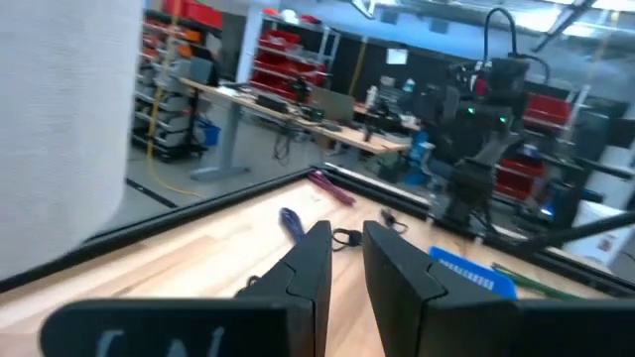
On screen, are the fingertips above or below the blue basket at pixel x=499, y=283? above
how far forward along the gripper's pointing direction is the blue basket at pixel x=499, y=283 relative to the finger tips about 27.4 centimetres
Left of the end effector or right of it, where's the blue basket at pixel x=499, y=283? right
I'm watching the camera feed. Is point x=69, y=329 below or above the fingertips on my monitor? below
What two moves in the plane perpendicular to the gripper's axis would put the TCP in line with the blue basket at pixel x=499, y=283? right 23.9 centimetres / down 22.9 centimetres
